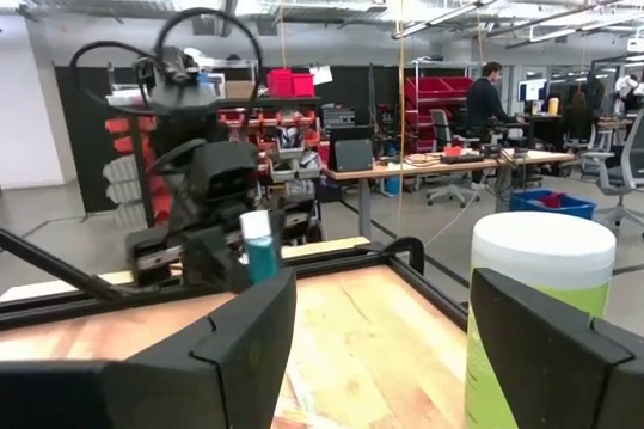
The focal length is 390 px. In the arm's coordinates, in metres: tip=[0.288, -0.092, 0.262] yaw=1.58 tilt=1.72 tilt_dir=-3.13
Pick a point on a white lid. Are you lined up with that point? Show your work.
White lid: at (541, 239)
Going straight down, the gripper lands: below the picture
Gap right in the picture ≈ 0.138 m
Gap up in the picture ≈ 0.183 m
Picture right, in the arm's axes = (cos(yaw), sin(yaw)) = (cos(1.58), sin(1.58)) = (-0.009, 1.000)
Picture up, in the arm's axes = (-sin(yaw), cos(yaw)) = (-1.000, -0.009)
Move = gap right × picture right + gap up × picture up = 0.138 × (-0.009, 1.000) + 0.183 × (-1.000, -0.009) = (-0.184, 0.136) m
Goal = tip + move = (0.288, -0.092) + (-0.184, 0.136) = (0.104, 0.044) m
Length of the move = √((-0.184)² + 0.136²) = 0.229 m
Lined up (within 0.02 m)? 0.229 ≥ 0.02, so no
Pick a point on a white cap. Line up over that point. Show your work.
White cap: at (255, 220)
Going straight down, the gripper lands: below the picture
Gap right in the picture ≈ -0.089 m
Gap up in the picture ≈ 0.214 m
Picture right, in the arm's axes = (cos(yaw), sin(yaw)) = (cos(1.58), sin(1.58)) = (-0.009, 1.000)
Picture up, in the arm's axes = (-sin(yaw), cos(yaw)) = (-1.000, -0.009)
Move = gap right × picture right + gap up × picture up = -0.089 × (-0.009, 1.000) + 0.214 × (-1.000, -0.009) = (-0.213, -0.091) m
Goal = tip + move = (0.288, -0.092) + (-0.213, -0.091) = (0.075, -0.183) m
Length of the move = √((-0.213)² + (-0.091)²) = 0.232 m
Lined up before moving (within 0.02 m)? 0.232 ≥ 0.02, so no
